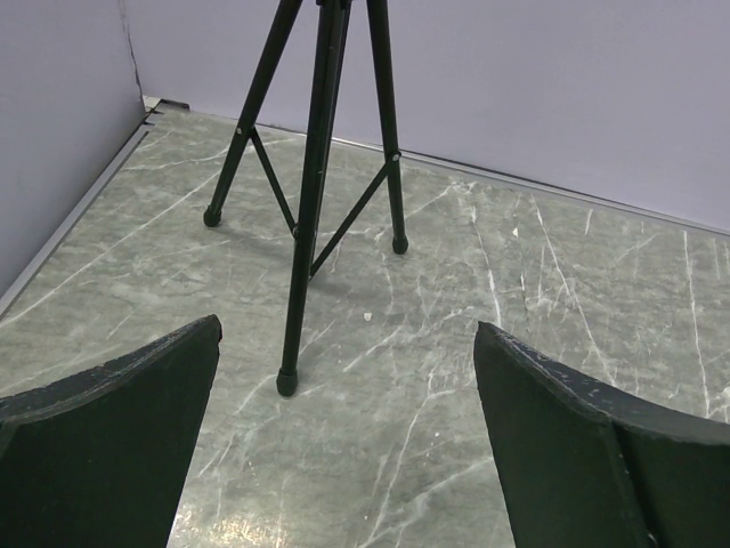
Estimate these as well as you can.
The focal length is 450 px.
Question: how far away is the black tripod @ (314, 171) from the spot at (171, 329)
Options: 228mm | 159mm
Answer: 228mm

Question: I'm trying to figure out if the spot at (449, 127) or the black tripod @ (314, 171) is closer to the camera. Which?
Options: the black tripod @ (314, 171) | the spot at (449, 127)
Answer: the black tripod @ (314, 171)

Question: How do the spot at (464, 435) and the spot at (184, 250) compare, which is closer to the camera?
Options: the spot at (464, 435) | the spot at (184, 250)
Answer: the spot at (464, 435)

Question: What's the z-distance of the spot at (40, 136) from the camera?
Options: 458mm | 899mm
Answer: 458mm

Question: From the camera's point of view, is the spot at (654, 153) or the spot at (697, 449) farther away?
Options: the spot at (697, 449) | the spot at (654, 153)
Answer: the spot at (654, 153)

Question: Tell me how far into the scene the spot at (171, 329) sits, measured from the camera.
Options: 3589mm | 419mm | 1754mm | 858mm
Answer: 419mm

Question: Between the spot at (697, 449) and the spot at (464, 435), how far is it?
Options: 177mm | 380mm
Answer: 380mm

